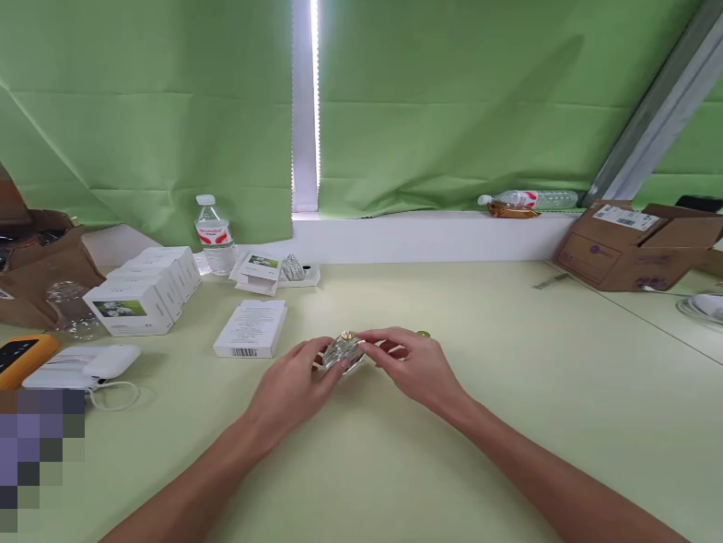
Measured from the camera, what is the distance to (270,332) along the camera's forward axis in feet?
1.366

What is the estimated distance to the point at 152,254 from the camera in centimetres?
49.1

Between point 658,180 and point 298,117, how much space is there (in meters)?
0.982

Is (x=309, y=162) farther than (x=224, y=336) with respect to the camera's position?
Yes

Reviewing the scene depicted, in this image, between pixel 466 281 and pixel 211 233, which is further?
pixel 466 281

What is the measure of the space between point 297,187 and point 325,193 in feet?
0.231

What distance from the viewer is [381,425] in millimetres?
328

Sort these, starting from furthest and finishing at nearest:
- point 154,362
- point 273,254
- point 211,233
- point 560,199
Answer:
1. point 560,199
2. point 273,254
3. point 211,233
4. point 154,362

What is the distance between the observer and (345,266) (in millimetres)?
618

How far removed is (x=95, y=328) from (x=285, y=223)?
0.400 meters

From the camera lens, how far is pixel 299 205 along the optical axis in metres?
0.647

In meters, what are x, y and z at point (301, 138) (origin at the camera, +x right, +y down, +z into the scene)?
(-0.119, -0.345, 0.546)

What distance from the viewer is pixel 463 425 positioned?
27.8cm

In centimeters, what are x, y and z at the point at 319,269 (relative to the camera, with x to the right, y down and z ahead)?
(-9.4, -0.8, 61.6)

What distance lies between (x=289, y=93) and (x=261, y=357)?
56.4 centimetres

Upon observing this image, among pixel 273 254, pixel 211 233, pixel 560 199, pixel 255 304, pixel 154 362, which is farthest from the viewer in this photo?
pixel 560 199

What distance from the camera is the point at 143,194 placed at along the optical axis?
49.4 cm

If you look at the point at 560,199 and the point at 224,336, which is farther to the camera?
the point at 560,199

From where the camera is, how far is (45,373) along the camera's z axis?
32.7 cm

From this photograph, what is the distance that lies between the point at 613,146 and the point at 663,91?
0.130 m

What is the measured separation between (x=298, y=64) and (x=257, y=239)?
1.351 ft

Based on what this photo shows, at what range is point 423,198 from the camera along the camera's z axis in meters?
0.697

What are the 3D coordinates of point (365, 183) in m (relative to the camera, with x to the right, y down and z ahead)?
(0.007, -0.264, 0.645)
